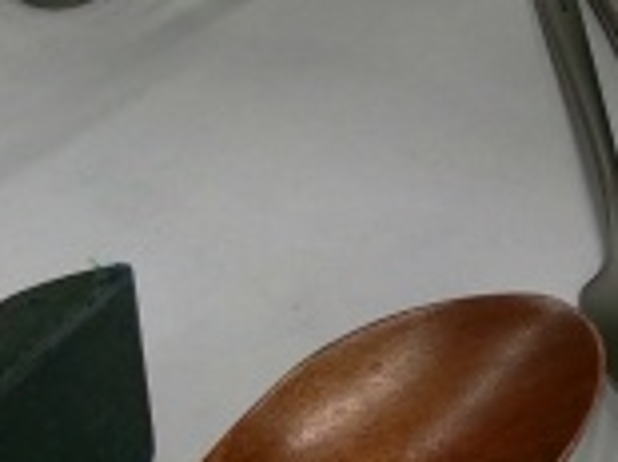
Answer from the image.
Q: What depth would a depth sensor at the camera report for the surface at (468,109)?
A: 8.4 in
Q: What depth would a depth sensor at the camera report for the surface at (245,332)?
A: 6.6 in
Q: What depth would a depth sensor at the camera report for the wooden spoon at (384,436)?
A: 5.5 in
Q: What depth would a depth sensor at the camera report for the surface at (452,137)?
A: 8.1 in
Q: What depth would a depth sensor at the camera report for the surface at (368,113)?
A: 8.3 in
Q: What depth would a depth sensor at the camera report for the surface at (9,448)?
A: 2.8 in
